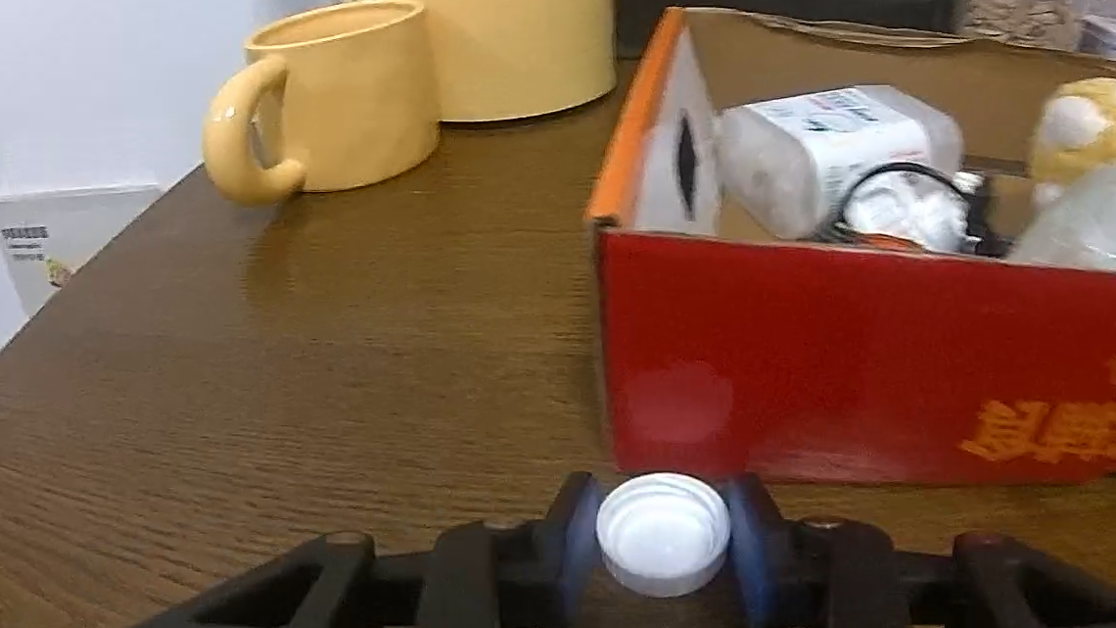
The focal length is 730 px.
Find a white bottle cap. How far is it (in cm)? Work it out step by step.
Pixel: (661, 535)
Edge pixels: (663, 474), (663, 598)
Size in pixels = 598 − 474 = 124 px
True size ≈ 2.4 cm
Distance = focal length × true size ÷ size in pixels = 730 × 2.4 ÷ 124 = 14.1 cm
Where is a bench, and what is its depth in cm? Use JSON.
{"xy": [279, 344], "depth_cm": 22.8}
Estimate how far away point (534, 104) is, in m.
0.389
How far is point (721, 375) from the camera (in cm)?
15.7
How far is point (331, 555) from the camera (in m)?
0.089
